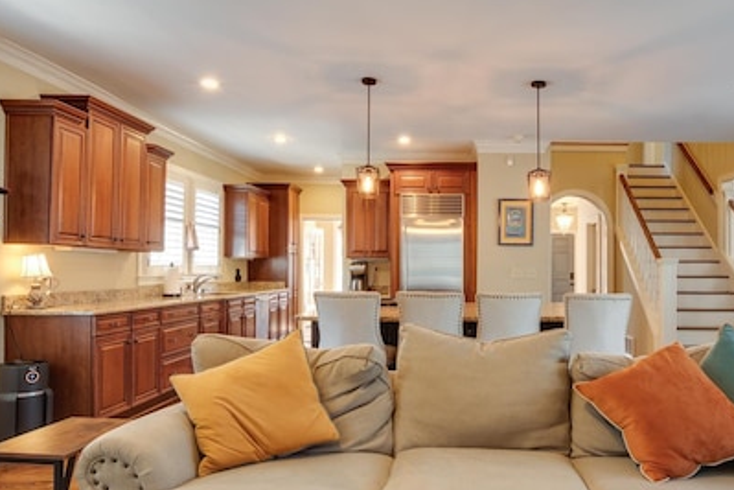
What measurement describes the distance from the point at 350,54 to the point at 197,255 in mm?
4234

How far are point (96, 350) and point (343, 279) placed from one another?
5.84m

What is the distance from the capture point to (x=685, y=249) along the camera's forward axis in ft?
23.1

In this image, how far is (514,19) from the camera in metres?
3.31

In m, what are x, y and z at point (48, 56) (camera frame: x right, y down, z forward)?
(-2.25, -1.36, 4.50)

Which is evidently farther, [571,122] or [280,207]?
[280,207]

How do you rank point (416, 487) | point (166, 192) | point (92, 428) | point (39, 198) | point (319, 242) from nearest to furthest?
1. point (416, 487)
2. point (92, 428)
3. point (39, 198)
4. point (166, 192)
5. point (319, 242)

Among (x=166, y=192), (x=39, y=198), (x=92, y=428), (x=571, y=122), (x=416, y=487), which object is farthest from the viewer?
(x=166, y=192)

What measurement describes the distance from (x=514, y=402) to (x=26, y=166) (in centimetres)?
383

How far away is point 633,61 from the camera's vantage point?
152 inches

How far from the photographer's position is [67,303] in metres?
5.02

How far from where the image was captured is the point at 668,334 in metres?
5.48

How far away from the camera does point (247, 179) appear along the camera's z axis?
8.97m

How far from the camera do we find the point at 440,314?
13.1ft

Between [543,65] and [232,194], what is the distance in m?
5.17

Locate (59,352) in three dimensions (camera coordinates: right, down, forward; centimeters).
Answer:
(-211, 76, 432)

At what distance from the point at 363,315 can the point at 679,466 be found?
2533 millimetres

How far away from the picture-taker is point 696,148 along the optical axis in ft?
25.9

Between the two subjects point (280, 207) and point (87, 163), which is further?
point (280, 207)

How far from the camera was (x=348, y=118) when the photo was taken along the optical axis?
588 centimetres

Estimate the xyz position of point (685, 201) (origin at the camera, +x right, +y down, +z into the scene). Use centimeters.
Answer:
(472, -64, 786)

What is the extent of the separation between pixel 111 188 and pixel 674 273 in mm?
5300
